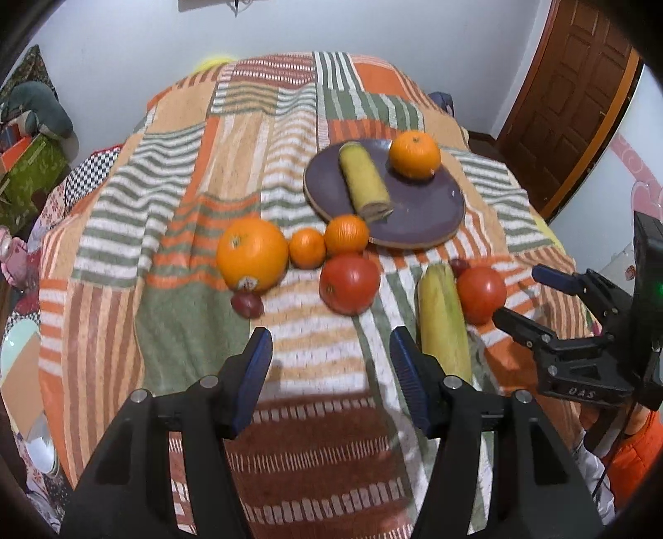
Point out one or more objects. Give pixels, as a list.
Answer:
- door [568, 108]

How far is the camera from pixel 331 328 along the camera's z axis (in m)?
0.19

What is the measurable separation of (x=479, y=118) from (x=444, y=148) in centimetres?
182.7

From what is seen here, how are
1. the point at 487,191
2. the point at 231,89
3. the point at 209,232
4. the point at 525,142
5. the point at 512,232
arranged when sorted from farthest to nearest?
the point at 525,142 > the point at 231,89 > the point at 487,191 > the point at 512,232 > the point at 209,232

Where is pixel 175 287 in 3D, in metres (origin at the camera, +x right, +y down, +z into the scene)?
(-0.139, 0.017, 0.195)

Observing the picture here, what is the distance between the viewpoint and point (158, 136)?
12.17 inches

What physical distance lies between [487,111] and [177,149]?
222.6 centimetres

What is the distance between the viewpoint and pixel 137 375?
0.14 m

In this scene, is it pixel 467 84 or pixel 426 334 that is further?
pixel 467 84

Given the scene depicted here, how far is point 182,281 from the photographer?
0.658 ft

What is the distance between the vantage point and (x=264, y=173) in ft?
0.92

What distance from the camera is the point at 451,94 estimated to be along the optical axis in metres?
1.33

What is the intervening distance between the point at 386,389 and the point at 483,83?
2.10 m

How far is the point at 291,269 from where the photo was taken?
22.6 cm

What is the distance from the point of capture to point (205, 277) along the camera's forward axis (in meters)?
0.21

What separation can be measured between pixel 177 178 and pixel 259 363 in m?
0.30

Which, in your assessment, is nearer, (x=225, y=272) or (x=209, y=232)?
(x=225, y=272)

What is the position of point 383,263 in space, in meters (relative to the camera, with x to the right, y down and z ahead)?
(0.047, -0.004, 0.239)
